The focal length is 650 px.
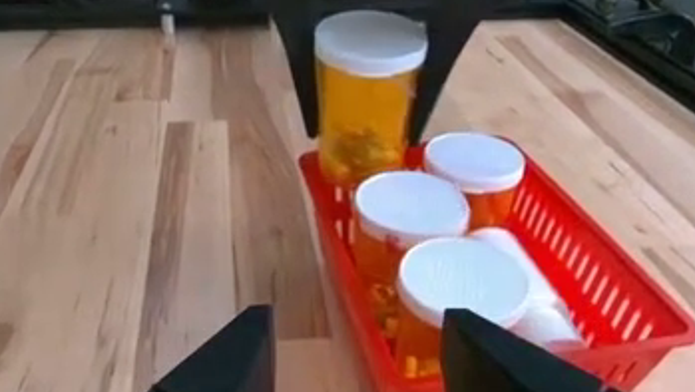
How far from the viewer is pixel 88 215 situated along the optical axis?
36.3 centimetres

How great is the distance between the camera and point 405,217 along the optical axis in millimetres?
254

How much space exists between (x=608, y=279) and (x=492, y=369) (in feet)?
0.645

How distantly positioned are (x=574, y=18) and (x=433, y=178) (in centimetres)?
50.3

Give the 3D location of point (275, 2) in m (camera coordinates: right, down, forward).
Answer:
(-0.028, -0.075, 0.253)

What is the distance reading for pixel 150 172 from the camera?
408 mm

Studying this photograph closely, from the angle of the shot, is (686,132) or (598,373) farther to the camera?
(686,132)

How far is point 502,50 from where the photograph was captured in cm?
62.8

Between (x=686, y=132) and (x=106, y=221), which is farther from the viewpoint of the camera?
(x=686, y=132)

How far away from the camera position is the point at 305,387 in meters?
0.267

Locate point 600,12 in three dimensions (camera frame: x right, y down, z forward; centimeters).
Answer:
(25.2, -18.3, 67.1)

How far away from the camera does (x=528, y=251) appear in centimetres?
31.0

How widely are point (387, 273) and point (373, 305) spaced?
0.015 m

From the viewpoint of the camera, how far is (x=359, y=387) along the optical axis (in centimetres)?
26.9

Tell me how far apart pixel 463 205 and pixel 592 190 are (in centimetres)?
18.5

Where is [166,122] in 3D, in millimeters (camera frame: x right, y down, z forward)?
(-133, -54, 470)

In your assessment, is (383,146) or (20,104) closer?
(383,146)

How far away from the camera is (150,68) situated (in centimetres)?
55.4

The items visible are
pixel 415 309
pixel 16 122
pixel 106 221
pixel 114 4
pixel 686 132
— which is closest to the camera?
pixel 415 309

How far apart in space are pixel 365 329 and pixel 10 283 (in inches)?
7.53

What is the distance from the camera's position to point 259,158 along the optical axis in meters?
0.430

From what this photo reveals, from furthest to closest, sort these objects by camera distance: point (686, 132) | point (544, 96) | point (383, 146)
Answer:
1. point (544, 96)
2. point (686, 132)
3. point (383, 146)

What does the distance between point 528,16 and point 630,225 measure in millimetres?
400
